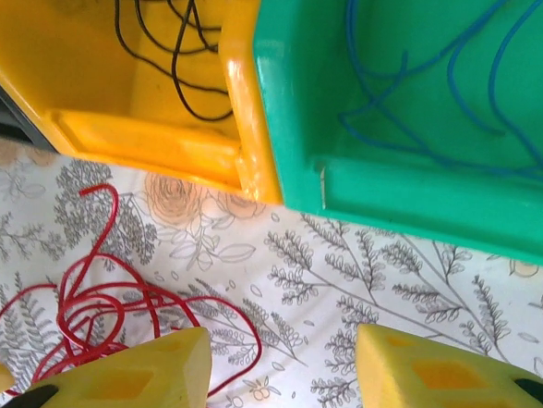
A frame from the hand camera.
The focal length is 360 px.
(1) Point column 43, row 229 or point column 150, row 203, which one's closer?
Solution: point column 150, row 203
(2) Estimate, in the real 3D scene, the distance from point column 259, row 36 to point column 466, row 99. In cm, please.
Solution: 9.3 cm
(3) When you look at this picture and think about how far things are from the camera, which would you say is nearer, point column 311, row 89 or point column 424, row 93?
Solution: point column 311, row 89
